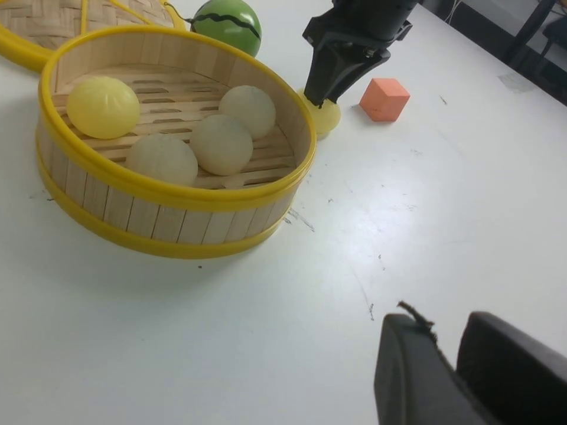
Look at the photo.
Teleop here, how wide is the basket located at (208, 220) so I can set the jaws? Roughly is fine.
around 197mm
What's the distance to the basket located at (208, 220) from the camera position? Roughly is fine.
around 372mm
